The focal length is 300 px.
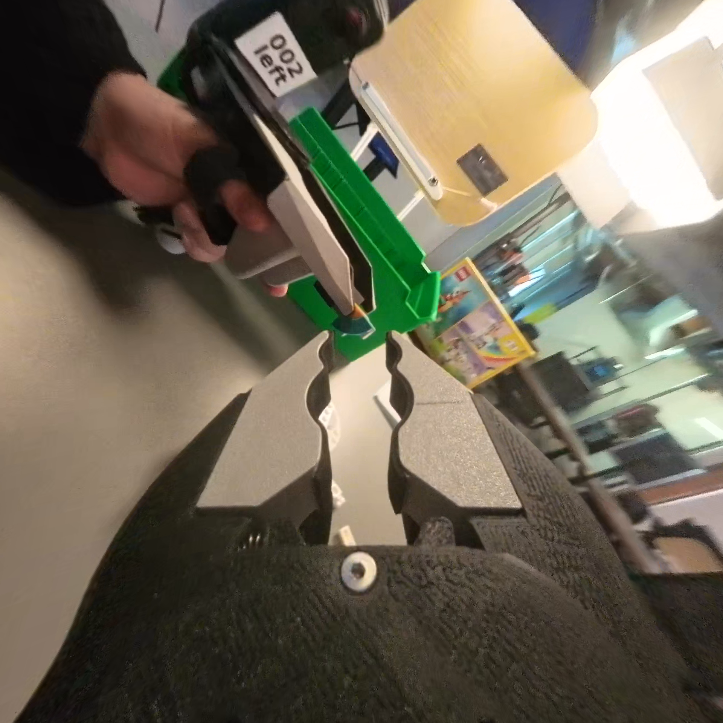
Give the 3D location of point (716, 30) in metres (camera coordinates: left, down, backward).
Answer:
(-0.381, -0.355, -0.325)

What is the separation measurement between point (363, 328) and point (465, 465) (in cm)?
9.1

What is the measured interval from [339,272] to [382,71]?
0.515m

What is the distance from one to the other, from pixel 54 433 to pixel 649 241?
18.344 ft

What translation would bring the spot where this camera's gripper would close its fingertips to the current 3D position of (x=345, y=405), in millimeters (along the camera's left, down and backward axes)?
(15, 55, -129)

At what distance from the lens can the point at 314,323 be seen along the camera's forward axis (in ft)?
1.042

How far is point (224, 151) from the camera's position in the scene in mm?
142

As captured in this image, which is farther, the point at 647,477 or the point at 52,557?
the point at 647,477

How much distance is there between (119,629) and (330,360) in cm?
9.2

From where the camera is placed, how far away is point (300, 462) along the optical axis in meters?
0.073

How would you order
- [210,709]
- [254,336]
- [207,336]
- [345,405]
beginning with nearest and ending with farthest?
[210,709]
[207,336]
[254,336]
[345,405]

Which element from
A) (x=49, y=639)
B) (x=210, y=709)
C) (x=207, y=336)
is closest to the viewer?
(x=210, y=709)

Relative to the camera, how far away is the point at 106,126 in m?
0.155

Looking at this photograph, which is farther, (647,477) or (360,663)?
(647,477)

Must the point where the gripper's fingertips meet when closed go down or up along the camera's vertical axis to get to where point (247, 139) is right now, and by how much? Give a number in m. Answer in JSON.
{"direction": "up", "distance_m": 0.084}

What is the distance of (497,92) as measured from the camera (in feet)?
1.408

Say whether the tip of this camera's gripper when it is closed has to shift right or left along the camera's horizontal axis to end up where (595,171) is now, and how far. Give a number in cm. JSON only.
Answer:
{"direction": "right", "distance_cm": 45.1}

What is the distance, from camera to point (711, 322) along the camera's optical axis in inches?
140.57

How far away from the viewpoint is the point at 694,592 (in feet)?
4.400

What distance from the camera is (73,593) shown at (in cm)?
10.7

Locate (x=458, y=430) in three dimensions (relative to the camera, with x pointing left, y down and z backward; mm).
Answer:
(-26, 19, -82)

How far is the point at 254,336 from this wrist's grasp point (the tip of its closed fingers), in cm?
12.4

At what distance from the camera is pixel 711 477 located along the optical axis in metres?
3.520

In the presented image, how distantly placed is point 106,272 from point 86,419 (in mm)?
93

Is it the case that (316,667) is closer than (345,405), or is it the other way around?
(316,667)

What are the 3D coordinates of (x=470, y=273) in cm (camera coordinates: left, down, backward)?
(-18.0, -14.5, -50.4)

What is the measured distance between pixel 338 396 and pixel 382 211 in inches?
11.35
